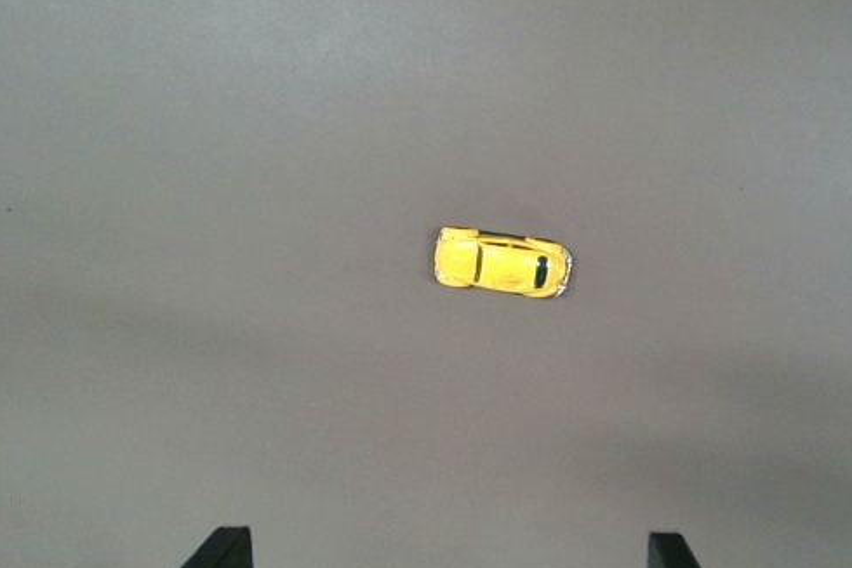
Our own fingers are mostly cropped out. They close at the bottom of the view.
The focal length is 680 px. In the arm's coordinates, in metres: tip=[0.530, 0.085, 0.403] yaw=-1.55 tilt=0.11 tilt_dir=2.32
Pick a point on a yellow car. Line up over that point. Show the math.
Yellow car: pixel (520, 264)
Spot straight below the gripper: (518, 288)
Gap right in the image ≈ 0.001 m
Gap up in the image ≈ 0.020 m
Image right, in the arm's axes = (cos(yaw), sin(yaw)) = (cos(-1.55), sin(-1.55)) = (0.021, -1.000)
Image up, in the arm's axes = (-sin(yaw), cos(yaw)) = (1.000, 0.021)
Move = gap right × image right + gap up × image up = 0.001 × (0.021, -1.000) + 0.020 × (1.000, 0.021) = (0.020, -0.001) m
New position = tip + move = (0.530, 0.085) + (0.020, -0.001) = (0.550, 0.084) m
Distance to move = √(0.020² + (-0.001)²) = 0.02002 m
Lined up before the move (within 0.02 m)? 0.02002 ≥ 0.02, so no
